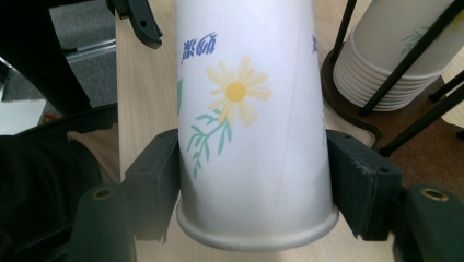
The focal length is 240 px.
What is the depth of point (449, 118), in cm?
20.9
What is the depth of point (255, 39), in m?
0.062
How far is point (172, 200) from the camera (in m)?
0.072
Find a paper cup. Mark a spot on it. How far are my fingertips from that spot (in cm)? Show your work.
Where the fingertips would meet: at (250, 144), depth ~ 11.2 cm
Paper cup: at (256, 205), depth ~ 6.1 cm
Ahead = object depth - fingertip depth = 6.1 - 11.2 = -5.1 cm
Right of the fingertips ~ -0.2 cm
Down from the fingertips ~ 1.3 cm
Straight-line distance = sqrt(ahead**2 + right**2 + down**2) = sqrt((-5.1)**2 + (-0.2)**2 + 1.3**2) = 5.3 cm
